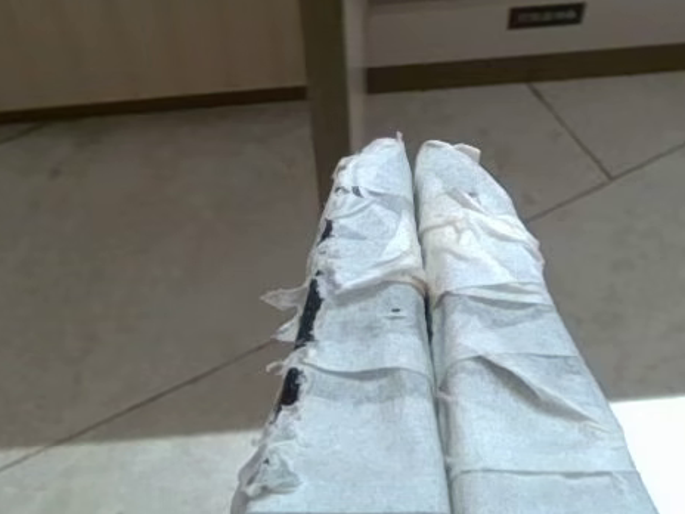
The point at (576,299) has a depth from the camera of 84.5 cm.
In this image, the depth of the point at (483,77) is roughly 96.9 cm.
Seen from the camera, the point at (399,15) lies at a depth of 88.5 cm.
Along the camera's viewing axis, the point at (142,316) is 84.1 cm out.
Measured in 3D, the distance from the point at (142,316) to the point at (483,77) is 41.4 cm.
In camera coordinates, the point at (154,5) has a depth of 81.9 cm.
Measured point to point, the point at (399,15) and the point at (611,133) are 24.1 cm apart.
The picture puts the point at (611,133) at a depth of 94.1 cm.
